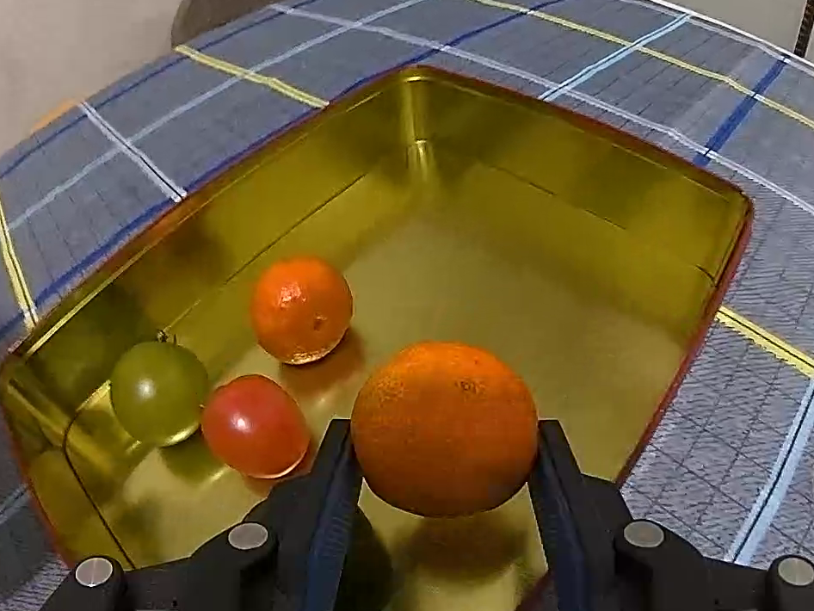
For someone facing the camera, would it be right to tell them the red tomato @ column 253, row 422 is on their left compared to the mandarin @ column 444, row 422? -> no
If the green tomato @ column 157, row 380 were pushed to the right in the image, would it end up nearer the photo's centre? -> yes
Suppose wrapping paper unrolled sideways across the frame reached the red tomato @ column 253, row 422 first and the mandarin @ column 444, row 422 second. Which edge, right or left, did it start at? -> left
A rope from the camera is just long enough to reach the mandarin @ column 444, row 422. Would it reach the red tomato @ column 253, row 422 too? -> no
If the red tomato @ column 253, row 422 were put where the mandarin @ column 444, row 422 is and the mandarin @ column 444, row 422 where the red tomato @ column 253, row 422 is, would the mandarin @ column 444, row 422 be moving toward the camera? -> no
